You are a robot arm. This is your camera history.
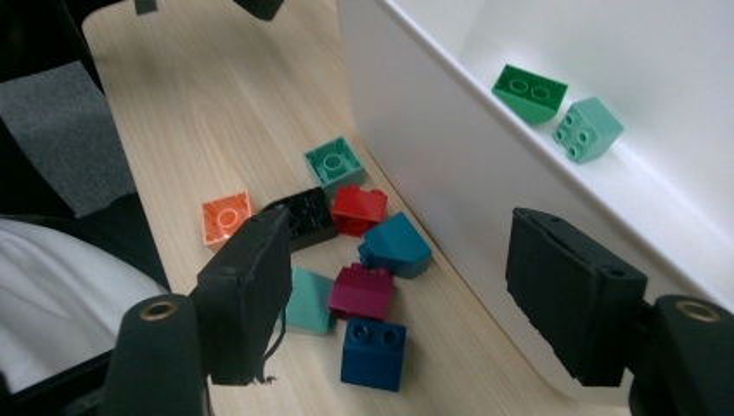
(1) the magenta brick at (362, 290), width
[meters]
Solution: 0.03
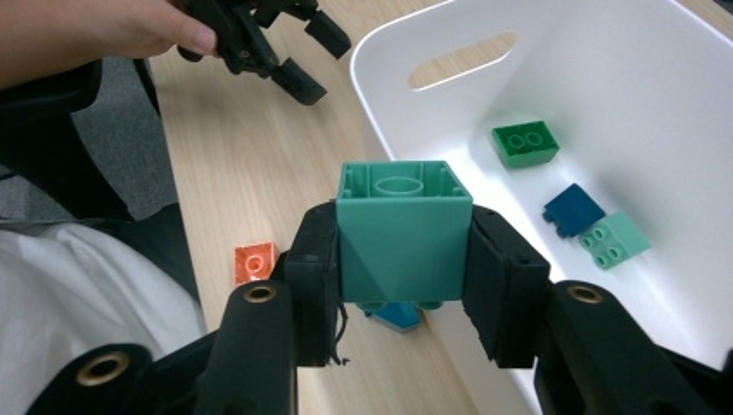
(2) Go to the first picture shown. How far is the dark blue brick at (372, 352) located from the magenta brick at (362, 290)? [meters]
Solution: 0.03
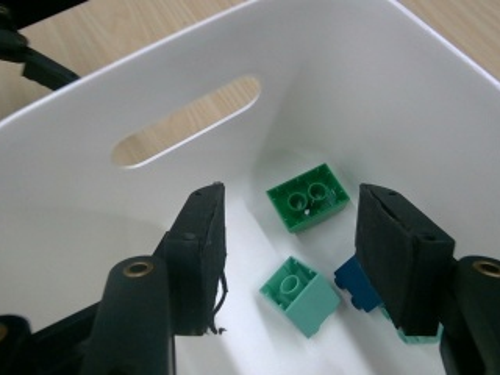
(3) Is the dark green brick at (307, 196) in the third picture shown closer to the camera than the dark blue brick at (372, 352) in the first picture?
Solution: no
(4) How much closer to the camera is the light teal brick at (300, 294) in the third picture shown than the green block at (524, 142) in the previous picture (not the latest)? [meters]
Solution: 0.12
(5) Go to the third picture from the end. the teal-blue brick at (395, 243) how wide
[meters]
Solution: 0.03
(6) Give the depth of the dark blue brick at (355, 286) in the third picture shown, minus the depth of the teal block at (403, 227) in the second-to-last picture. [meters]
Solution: 0.12
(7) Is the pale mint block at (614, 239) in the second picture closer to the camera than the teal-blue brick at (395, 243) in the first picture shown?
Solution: no
